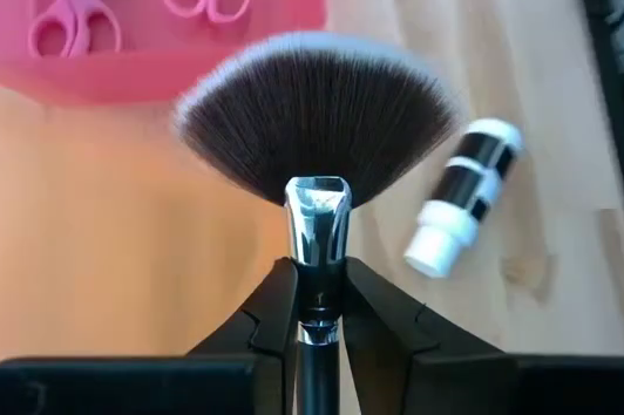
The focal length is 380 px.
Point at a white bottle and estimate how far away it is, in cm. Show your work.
Pixel: (463, 195)
Edges: (422, 272), (504, 120)
Apparent size = √((504 - 422)² + (272 - 120)²) = 173 px
True size ≈ 10.2 cm
Depth = focal length × true size / apparent size = 380 × 10.2 / 173 = 22.4 cm
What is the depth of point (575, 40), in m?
0.270
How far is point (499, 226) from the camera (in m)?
0.247
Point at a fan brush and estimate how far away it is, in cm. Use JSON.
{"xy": [316, 133], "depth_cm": 9.4}
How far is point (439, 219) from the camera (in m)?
0.215
